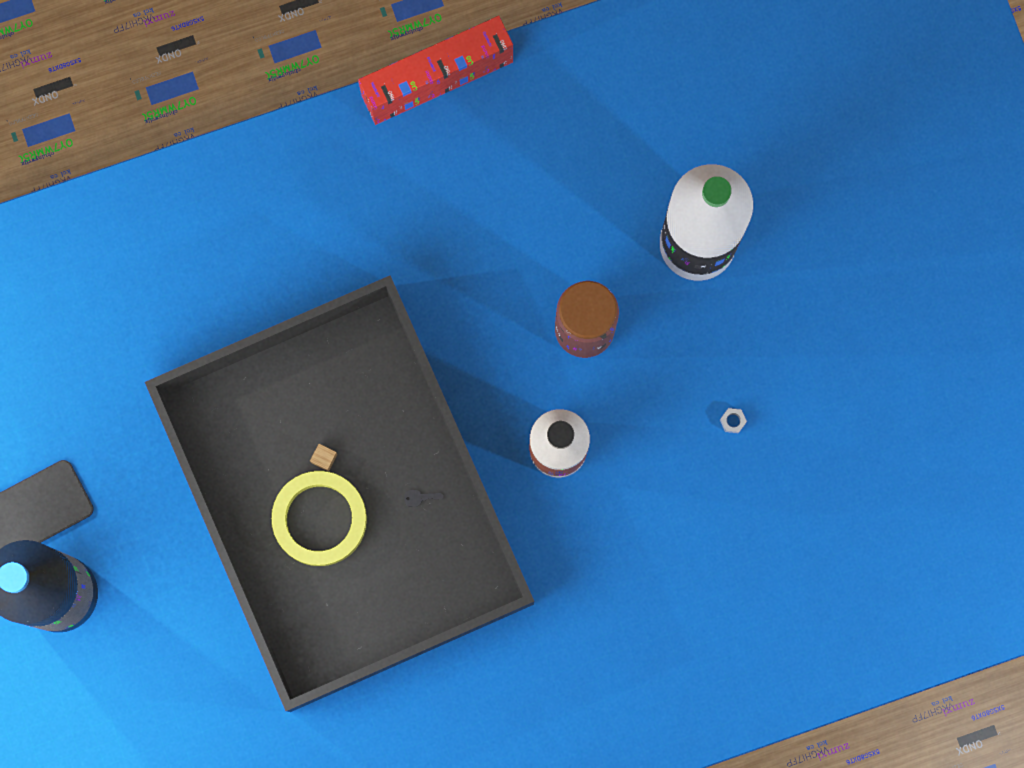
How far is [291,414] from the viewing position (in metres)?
3.267

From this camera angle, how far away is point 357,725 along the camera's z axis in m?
3.225

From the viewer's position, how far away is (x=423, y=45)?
4.193 m

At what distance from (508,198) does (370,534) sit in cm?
41.9

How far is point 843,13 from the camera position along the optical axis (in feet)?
10.924

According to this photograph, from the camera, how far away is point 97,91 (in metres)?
4.184

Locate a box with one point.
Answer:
(436, 70)

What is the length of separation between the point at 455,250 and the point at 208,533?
430 millimetres

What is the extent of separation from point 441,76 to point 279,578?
597mm

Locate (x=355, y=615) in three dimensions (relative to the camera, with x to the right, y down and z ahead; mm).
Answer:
(-177, 262, 3237)

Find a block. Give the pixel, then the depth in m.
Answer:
(323, 457), 3.238 m

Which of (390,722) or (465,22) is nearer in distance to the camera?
(390,722)

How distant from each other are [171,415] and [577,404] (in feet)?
1.518

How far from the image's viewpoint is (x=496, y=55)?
3252 mm

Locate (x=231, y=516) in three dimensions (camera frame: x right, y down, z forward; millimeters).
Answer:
(-319, 151, 3252)

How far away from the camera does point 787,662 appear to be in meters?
3.234

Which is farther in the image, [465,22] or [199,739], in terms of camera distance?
[465,22]

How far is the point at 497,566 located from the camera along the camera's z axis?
3.245 metres
